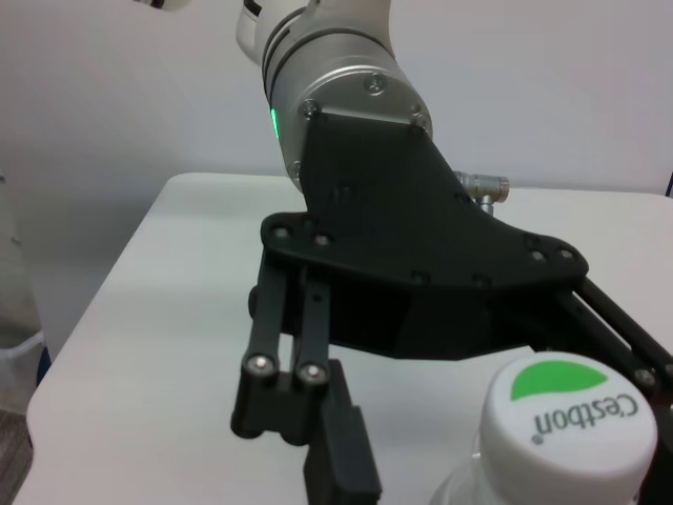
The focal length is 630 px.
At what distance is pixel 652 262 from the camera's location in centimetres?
63.4

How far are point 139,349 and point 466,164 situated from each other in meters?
0.446

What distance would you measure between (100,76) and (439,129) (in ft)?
1.252

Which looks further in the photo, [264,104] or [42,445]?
[264,104]

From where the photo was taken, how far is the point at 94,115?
73.0cm

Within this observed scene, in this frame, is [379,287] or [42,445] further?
[42,445]

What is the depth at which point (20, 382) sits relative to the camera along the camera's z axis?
4.708 feet

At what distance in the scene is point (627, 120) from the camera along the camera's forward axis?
72.8 centimetres

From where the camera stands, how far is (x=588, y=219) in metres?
0.711

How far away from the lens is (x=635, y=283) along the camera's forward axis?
0.598 m

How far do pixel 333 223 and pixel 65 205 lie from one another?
706 mm

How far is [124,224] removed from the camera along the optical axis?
0.805 metres

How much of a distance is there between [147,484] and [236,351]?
12.9cm

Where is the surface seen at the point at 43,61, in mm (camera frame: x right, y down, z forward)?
(-326, -209, 698)

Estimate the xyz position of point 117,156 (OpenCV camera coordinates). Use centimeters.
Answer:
(-26.7, -11.6, 75.6)

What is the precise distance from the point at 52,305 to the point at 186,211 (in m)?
0.328

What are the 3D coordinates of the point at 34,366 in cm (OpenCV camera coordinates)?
(-68.5, 24.9, 142.4)

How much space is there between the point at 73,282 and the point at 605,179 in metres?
0.691

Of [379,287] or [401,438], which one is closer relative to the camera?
[379,287]

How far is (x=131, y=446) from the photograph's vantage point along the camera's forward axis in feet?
1.308

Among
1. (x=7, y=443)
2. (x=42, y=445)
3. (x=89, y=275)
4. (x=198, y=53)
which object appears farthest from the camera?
(x=7, y=443)

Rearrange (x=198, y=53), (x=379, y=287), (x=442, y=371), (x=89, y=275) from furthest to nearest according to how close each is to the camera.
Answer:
(x=89, y=275), (x=198, y=53), (x=442, y=371), (x=379, y=287)

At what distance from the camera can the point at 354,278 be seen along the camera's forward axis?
162 millimetres
